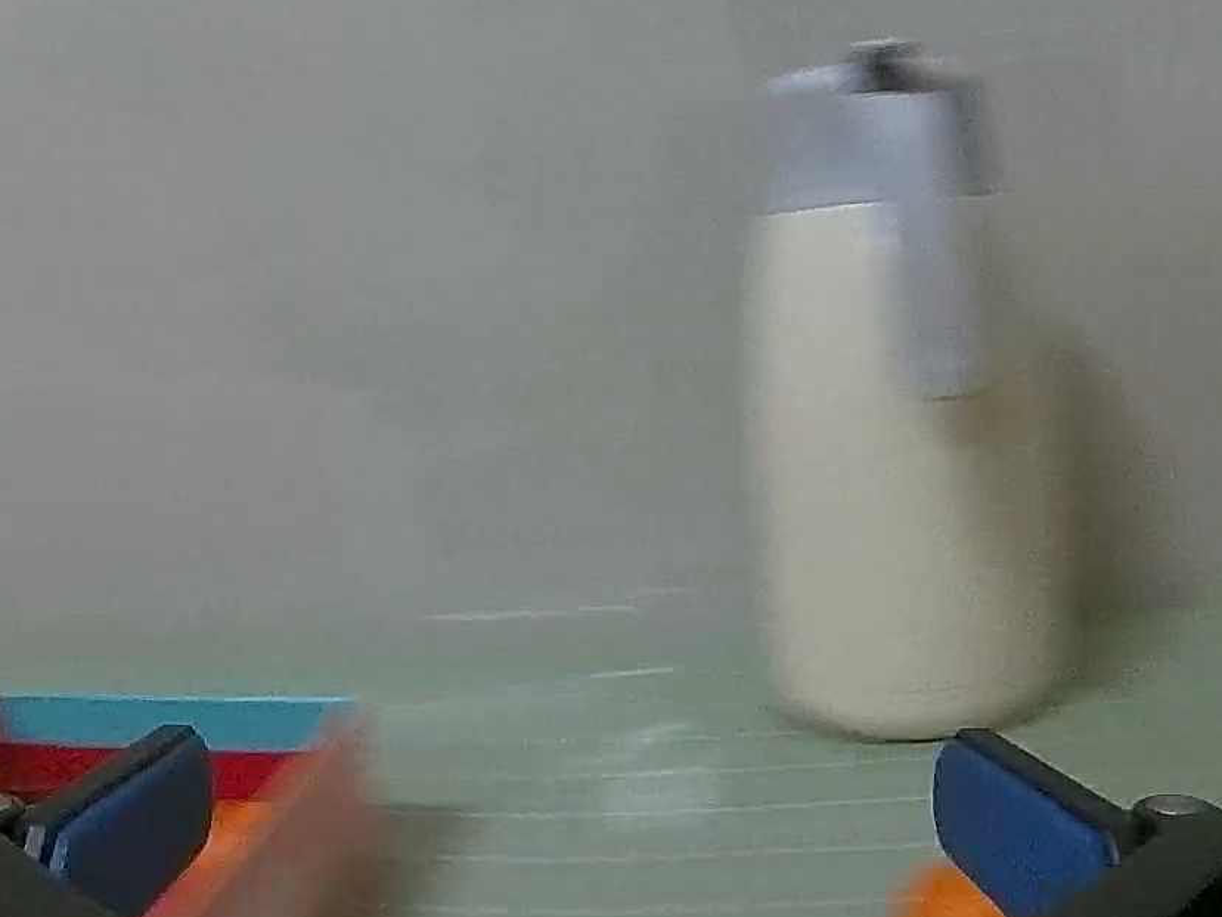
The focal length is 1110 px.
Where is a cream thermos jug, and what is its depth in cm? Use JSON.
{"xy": [902, 459], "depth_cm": 39.2}
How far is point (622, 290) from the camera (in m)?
0.56
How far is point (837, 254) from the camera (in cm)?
39.4
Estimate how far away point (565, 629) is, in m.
0.60
